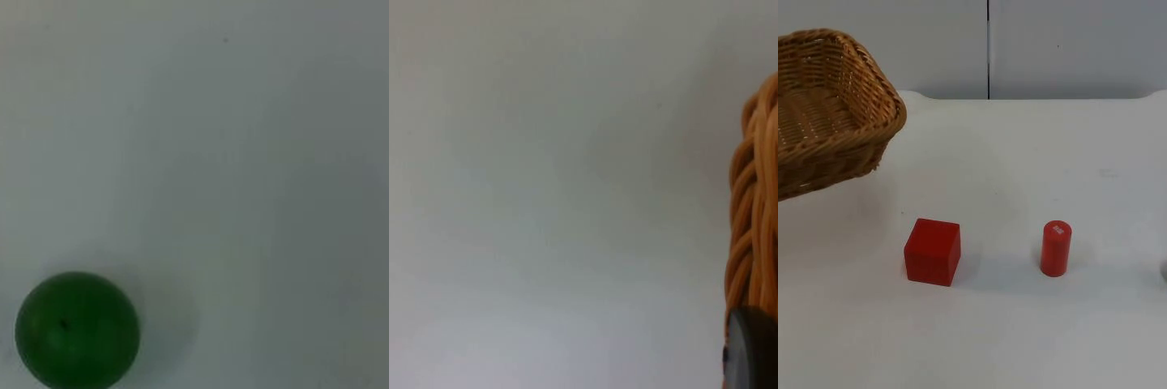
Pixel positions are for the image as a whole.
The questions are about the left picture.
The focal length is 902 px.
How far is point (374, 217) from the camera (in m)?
0.356
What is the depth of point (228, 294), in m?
0.352
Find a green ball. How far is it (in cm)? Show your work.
Pixel: (77, 331)
Opposite edges: (15, 333), (140, 333)
Apparent span = 140 - 15 = 125 px
Physical span ≈ 4.4 cm
Depth = focal length × physical span / apparent span = 902 × 4.4 / 125 = 31.8 cm
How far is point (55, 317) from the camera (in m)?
0.314
